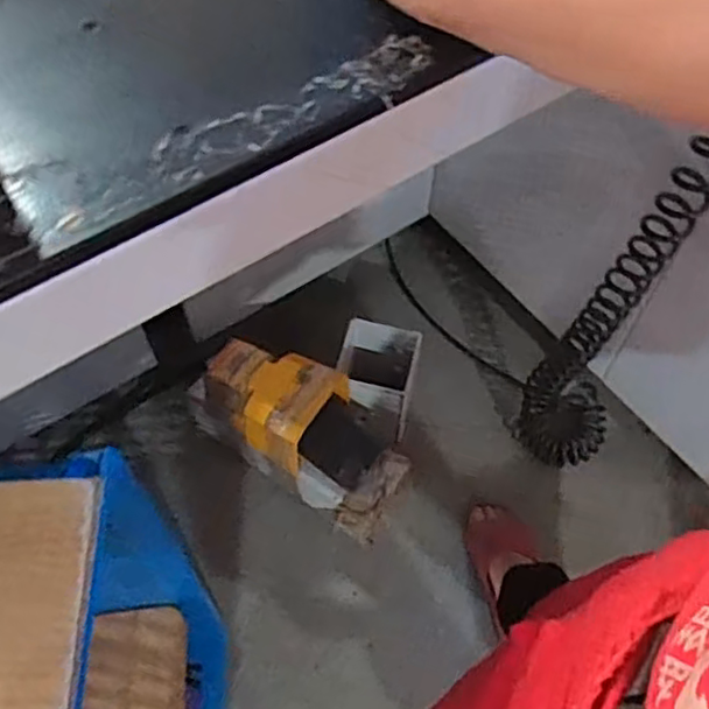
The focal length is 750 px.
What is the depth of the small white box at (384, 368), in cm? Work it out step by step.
Opposite edges: (387, 324), (368, 407)
Real span: about 14.6 cm
Apparent span = sqrt((387 - 368)^2 + (407 - 324)^2) = 85 px
Distance from the camera = focal length * real span / apparent span = 750 * 14.6 / 85 = 128.8 cm
